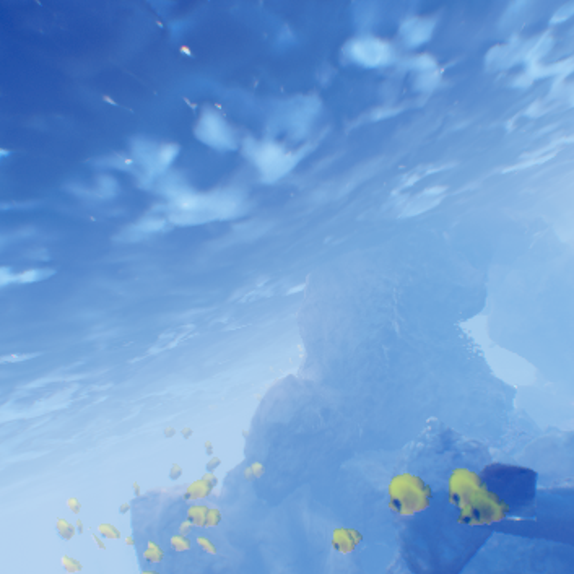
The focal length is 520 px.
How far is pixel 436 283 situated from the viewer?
79.9 feet

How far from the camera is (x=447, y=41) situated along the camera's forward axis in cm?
1189

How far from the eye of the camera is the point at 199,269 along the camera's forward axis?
17.8 meters

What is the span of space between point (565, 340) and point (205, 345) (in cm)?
2275

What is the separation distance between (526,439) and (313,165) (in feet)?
46.3

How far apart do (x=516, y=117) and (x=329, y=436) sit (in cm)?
1233

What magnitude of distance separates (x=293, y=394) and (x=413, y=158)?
29.0 ft

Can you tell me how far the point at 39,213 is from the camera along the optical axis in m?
11.5

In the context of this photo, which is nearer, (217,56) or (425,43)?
(217,56)

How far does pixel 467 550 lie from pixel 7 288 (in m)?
12.5

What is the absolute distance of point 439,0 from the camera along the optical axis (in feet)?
34.8

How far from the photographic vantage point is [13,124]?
29.9 feet

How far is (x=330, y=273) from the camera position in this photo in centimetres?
2269

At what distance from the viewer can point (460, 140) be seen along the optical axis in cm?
1702

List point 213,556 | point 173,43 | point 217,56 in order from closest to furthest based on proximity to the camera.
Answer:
point 173,43 < point 217,56 < point 213,556

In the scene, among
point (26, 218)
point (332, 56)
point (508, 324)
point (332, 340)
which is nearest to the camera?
point (332, 56)

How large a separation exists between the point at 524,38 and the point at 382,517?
566 inches

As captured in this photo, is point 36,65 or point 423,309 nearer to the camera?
point 36,65

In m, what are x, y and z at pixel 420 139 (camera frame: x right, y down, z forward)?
(3.97, -4.23, 15.71)

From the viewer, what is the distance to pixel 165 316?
2065 cm

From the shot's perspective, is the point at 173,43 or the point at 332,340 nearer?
the point at 173,43

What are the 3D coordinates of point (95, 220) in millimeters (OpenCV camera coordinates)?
(-4347, -1424, 12575)

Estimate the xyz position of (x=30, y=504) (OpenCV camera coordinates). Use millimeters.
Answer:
(-32046, 27636, 64576)
